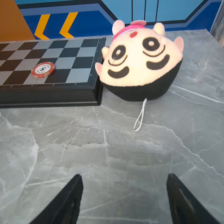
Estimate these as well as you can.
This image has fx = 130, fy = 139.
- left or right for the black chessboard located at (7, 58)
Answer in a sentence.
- For alignment with the black chessboard located at (7, 58), the direction of travel is left.
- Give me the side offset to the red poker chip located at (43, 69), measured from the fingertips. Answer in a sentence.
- Compared with the fingertips, the red poker chip located at (43, 69) sits off to the side by 5.5 inches left.
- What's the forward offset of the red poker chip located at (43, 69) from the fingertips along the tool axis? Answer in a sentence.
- In the gripper's forward direction, the gap from the tips to the red poker chip located at (43, 69) measures 6.5 inches.
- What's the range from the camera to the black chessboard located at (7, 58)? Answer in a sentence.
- Seen from the camera, the black chessboard located at (7, 58) lies at a depth of 10.1 inches.
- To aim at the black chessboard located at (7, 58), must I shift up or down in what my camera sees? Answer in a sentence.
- To face the black chessboard located at (7, 58) head-on, the arm should shift in its camera frame up.
